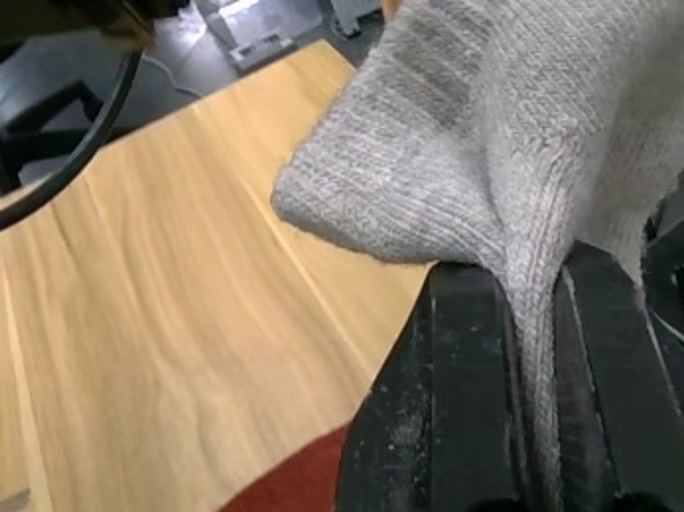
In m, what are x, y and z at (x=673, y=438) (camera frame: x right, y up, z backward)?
(0.027, -0.015, -0.061)

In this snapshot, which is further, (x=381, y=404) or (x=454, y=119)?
(x=454, y=119)

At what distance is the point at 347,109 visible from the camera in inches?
3.92

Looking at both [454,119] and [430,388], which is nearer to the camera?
[430,388]

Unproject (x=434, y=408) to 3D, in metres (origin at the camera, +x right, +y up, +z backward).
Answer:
(0.008, -0.013, -0.066)

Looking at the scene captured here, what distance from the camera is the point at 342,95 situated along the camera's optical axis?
101mm

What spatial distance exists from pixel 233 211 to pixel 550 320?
14.67 inches

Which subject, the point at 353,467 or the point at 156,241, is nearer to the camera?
the point at 353,467

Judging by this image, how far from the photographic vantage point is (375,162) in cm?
9.6

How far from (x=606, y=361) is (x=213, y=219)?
1.270ft

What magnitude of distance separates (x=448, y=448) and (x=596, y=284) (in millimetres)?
27

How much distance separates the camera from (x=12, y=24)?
0.128 meters

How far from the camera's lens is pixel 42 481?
0.359m

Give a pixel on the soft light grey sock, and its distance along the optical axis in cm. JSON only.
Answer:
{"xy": [535, 95], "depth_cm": 8.7}

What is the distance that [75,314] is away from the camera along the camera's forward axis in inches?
16.71

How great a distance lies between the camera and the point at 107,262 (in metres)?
0.445

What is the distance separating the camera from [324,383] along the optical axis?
1.122ft

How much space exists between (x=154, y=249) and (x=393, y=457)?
390 millimetres
